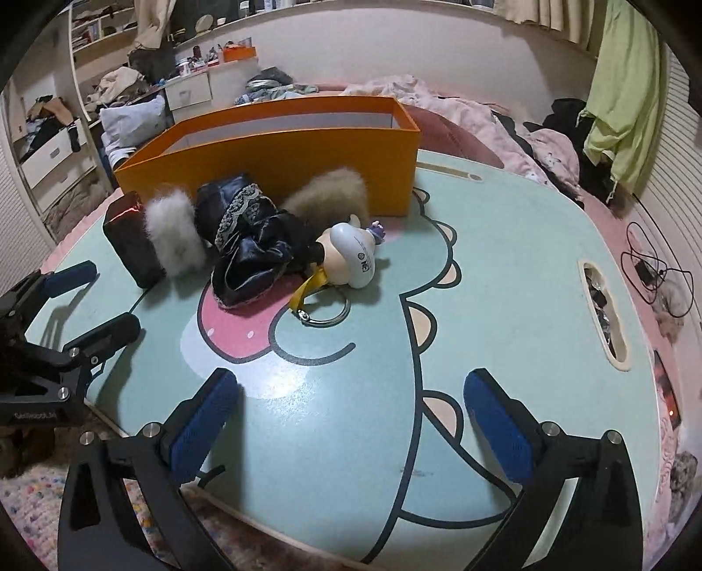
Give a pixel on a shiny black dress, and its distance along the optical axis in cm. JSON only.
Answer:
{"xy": [255, 246], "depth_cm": 12.9}

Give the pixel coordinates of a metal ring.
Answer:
[327,316]

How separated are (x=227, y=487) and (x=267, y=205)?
0.140 m

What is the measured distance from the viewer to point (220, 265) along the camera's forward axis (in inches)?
5.21

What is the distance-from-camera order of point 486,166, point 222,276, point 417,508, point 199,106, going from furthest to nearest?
point 199,106 > point 486,166 > point 222,276 > point 417,508

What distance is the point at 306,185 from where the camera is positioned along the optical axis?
16.7 cm

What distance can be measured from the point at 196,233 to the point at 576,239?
12.45 inches

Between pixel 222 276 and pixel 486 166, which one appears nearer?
pixel 222 276

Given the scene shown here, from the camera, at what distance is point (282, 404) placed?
0.356ft

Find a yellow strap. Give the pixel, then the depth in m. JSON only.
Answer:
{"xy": [312, 285], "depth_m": 0.136}

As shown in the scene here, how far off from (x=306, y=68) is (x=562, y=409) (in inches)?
65.56

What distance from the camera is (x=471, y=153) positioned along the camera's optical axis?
0.296 metres

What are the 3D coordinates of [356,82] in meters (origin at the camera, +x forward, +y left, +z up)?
(1.099, -0.042, 1.119)

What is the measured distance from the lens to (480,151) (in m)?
0.320

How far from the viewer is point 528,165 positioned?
1.395ft

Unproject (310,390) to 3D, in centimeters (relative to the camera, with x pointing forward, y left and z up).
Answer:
(11.3, 1.7, -4.2)

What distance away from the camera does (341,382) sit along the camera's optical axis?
0.116m

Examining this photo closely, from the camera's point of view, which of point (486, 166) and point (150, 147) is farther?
point (486, 166)

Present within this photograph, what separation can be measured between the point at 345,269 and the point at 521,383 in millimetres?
106

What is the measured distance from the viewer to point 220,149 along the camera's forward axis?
14.4 cm
